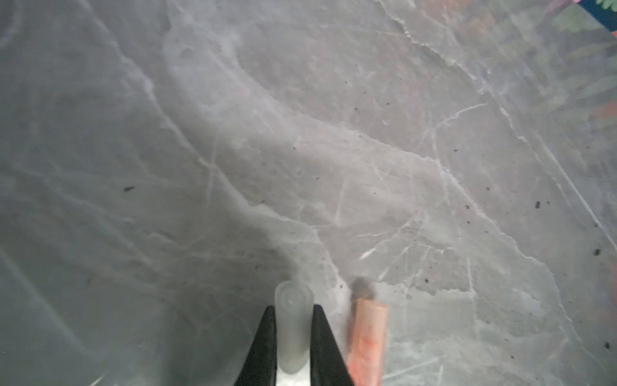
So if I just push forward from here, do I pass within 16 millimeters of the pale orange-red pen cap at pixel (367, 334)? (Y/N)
N.
